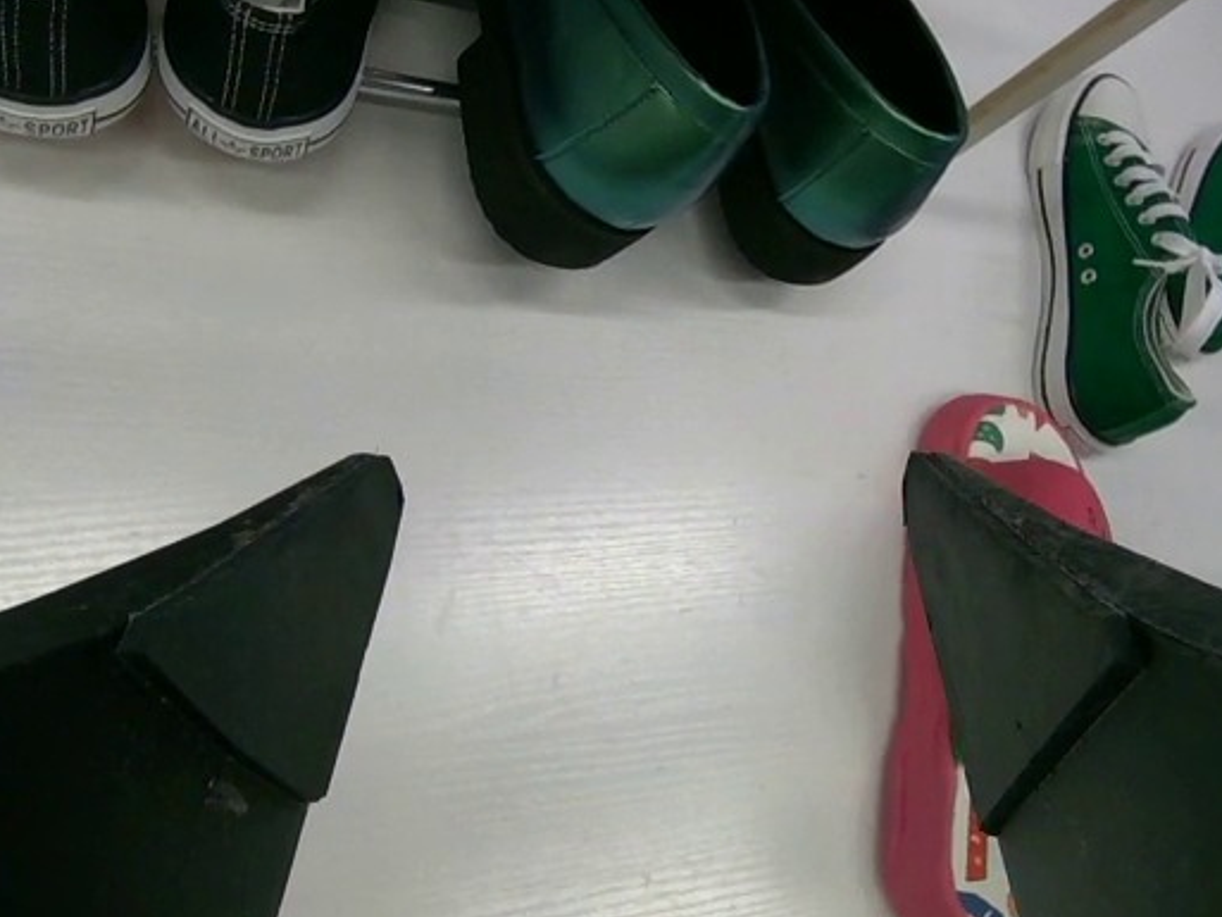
An instruction says 'move ___ from the green sneaker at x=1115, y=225 to reach the dark teal slip-on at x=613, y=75' in the camera's view. Which word would make it wrong, left or right? right
Facing the camera, which way do I nudge the green sneaker so it gets nearer the dark teal slip-on, my left or right? right
Cutting a taut straight cable from the camera to each object, which object, the dark teal slip-on or the green sneaker, gets the shorter cable? the dark teal slip-on
